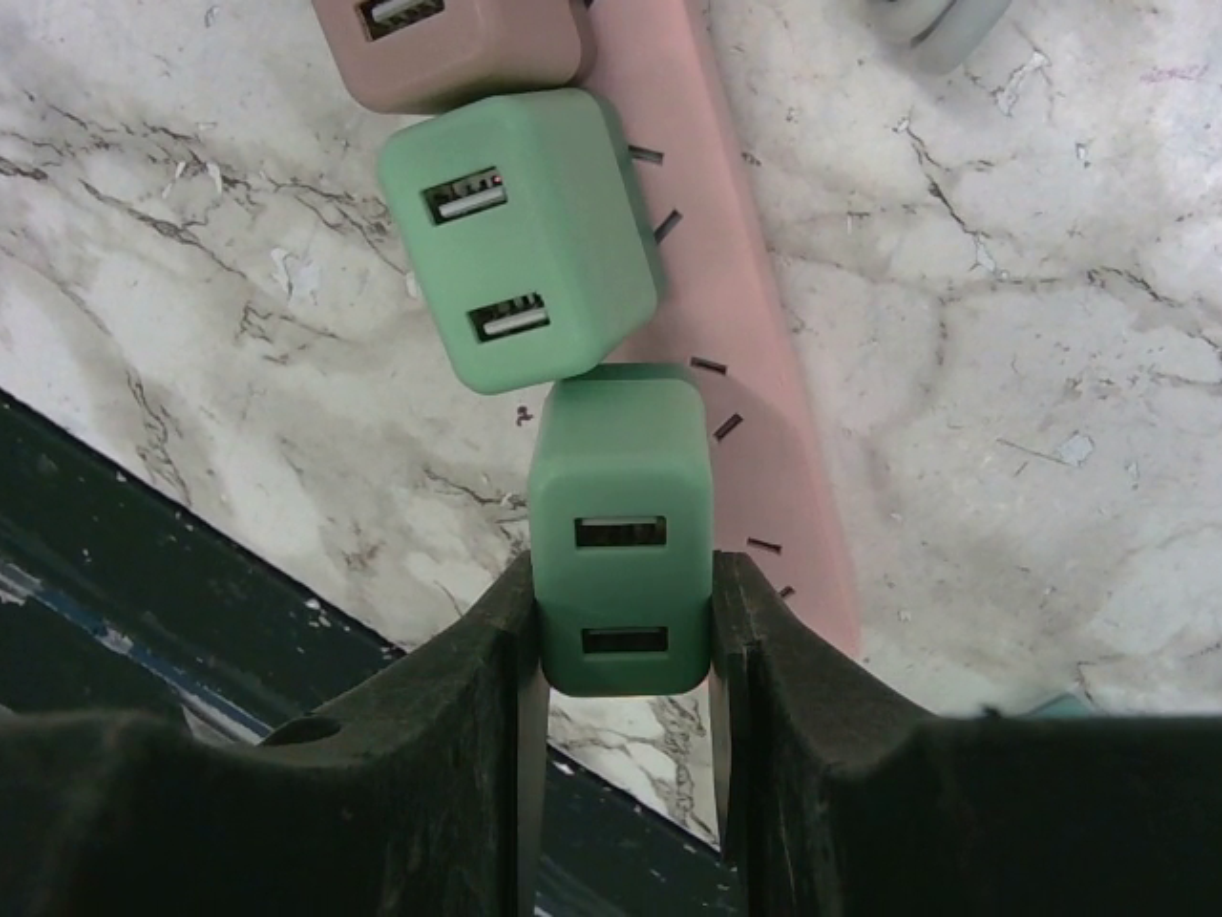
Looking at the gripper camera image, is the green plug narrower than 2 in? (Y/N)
Y

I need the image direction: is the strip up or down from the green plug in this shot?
up

